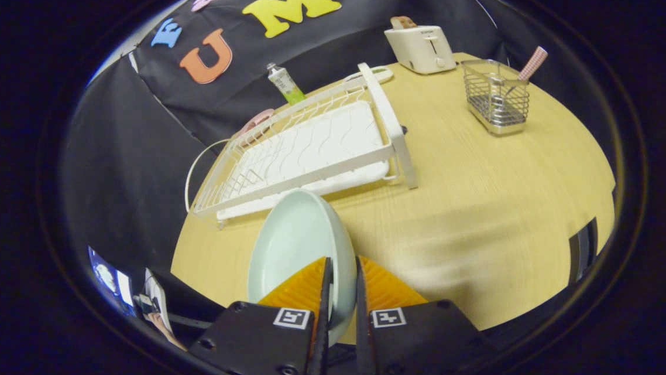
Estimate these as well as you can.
Operator: Straight-line distance, the spot near [285, 84] to the wooden table near [491, 204]?
Robot: Somewhere around 23.5 inches.
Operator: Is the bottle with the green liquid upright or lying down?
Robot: The bottle is standing upright.
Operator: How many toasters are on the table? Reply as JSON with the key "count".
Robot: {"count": 1}
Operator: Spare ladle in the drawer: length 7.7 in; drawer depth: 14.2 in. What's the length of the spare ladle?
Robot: 7.7 in
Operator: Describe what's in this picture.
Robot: A gripper with orange fingers is at a pale green dish on a wooden table, with a white dish rack, a bottle, a toaster and a wire basket behind it and colourful letters on a dark backdrop.
